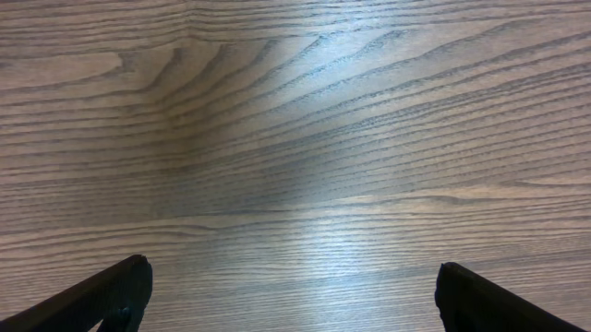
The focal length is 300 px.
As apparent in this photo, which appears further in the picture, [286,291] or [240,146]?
[286,291]

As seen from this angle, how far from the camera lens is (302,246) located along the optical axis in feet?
0.813

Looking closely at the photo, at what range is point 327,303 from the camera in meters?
0.268

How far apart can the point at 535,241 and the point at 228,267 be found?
0.267 m

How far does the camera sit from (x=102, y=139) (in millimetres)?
211

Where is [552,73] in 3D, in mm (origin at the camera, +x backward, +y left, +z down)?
(-214, -185, -68)

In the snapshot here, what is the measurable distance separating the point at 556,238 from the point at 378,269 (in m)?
0.159

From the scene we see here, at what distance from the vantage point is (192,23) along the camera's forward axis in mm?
191

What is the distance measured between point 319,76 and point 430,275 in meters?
0.199

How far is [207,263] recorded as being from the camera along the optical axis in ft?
0.812

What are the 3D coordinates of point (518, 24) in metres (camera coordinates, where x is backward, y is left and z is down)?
(-0.202, -0.151, -0.097)

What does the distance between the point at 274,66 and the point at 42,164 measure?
182mm

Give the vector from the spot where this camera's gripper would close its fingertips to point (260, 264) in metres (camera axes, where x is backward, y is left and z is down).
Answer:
(-0.155, 0.029, 0.048)

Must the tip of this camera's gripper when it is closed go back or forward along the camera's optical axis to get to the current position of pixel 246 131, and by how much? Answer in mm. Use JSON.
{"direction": "forward", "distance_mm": 120}

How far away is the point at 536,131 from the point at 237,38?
0.232 m

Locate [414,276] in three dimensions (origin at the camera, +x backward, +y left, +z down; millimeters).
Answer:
(-264, -104, 97)

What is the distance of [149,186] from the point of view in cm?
22.4

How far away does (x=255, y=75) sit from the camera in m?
0.203

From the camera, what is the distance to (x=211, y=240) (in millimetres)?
241

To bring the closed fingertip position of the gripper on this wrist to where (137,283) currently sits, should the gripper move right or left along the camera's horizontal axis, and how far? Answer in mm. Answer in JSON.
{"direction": "left", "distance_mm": 46}

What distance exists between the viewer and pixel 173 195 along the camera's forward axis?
227 millimetres

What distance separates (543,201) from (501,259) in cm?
6.1

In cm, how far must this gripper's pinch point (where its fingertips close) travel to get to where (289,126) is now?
13.6

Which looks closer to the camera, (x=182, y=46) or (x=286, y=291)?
(x=182, y=46)

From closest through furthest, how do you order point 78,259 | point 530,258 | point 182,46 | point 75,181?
point 182,46 < point 75,181 < point 78,259 < point 530,258

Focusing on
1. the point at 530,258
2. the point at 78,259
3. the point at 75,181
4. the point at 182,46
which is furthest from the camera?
the point at 530,258
